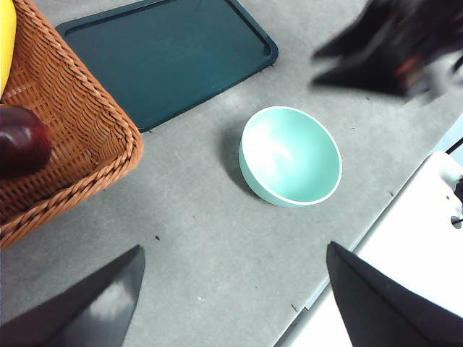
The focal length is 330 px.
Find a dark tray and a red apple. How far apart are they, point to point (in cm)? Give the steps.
Dark tray: pixel (164, 56), depth ≈ 41.8 cm
Red apple: pixel (24, 136), depth ≈ 25.8 cm
Gap across the image ≈ 14.2 cm
Depth gap = 41.8 - 25.8 = 16.0 cm
Straight-line distance = sqrt(gap across the image^2 + depth gap^2) = sqrt(14.2^2 + 16.0^2) = 21.4 cm
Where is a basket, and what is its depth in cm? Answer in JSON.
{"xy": [97, 142], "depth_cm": 32.1}
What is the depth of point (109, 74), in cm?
38.1
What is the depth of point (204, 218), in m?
0.35
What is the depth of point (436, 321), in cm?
7.2
